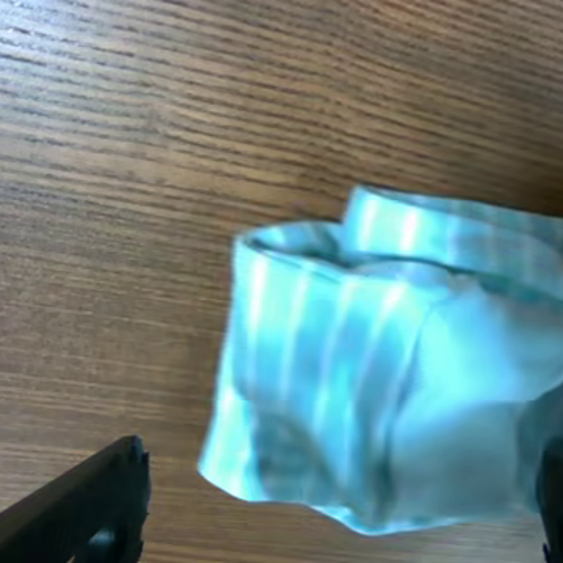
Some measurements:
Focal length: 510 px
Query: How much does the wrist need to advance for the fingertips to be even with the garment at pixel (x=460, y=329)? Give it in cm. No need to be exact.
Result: Approx. 4 centimeters.
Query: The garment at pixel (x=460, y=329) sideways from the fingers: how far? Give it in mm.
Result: My estimate is 29 millimeters right.
